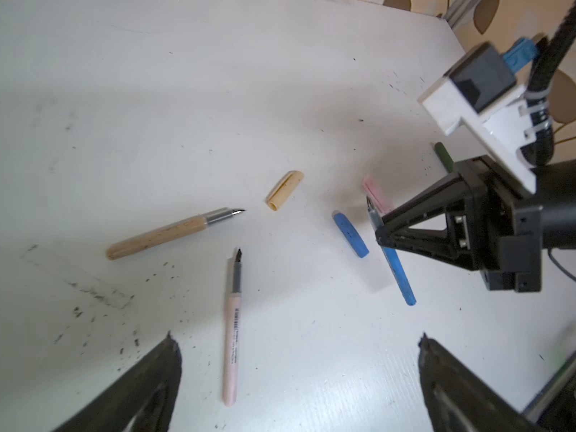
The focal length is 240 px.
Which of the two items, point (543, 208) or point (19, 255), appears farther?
point (19, 255)

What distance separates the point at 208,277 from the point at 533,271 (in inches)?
9.77

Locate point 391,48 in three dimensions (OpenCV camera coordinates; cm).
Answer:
(21.3, -31.9, 47.9)

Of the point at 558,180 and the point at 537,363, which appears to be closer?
the point at 558,180

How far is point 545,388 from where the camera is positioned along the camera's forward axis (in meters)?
0.311

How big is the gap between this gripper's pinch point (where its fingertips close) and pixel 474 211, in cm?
15.6

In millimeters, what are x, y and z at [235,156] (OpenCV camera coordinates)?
(-61, -66, 287)

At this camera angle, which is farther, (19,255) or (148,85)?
(148,85)

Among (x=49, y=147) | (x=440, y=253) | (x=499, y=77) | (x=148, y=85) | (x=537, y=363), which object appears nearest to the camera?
(x=499, y=77)

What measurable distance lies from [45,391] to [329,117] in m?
0.386

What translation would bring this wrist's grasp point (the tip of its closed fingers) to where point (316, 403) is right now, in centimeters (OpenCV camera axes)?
(2.3, 11.4, 13.1)

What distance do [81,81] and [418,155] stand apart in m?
0.452

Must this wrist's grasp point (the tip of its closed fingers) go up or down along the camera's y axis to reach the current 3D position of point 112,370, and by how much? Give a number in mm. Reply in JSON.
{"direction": "down", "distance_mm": 60}

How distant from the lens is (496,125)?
15.3 cm

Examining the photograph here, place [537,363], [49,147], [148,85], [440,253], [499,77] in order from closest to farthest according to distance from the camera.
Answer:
1. [499,77]
2. [440,253]
3. [49,147]
4. [148,85]
5. [537,363]

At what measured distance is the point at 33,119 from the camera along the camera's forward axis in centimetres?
23.8

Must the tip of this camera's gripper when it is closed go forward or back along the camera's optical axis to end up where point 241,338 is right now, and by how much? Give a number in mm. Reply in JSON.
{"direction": "forward", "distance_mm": 132}

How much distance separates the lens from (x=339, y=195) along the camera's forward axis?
0.313m

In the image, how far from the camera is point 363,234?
30.4 cm

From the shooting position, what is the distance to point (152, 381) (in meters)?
0.080

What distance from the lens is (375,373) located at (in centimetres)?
25.0

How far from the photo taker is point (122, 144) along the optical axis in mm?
253

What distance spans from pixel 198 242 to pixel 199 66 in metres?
0.217

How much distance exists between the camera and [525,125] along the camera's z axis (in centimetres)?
15.3

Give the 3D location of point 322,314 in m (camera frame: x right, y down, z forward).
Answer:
(0.037, 0.097, 0.254)

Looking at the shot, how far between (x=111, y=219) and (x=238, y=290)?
0.425 ft

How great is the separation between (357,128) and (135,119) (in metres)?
0.288
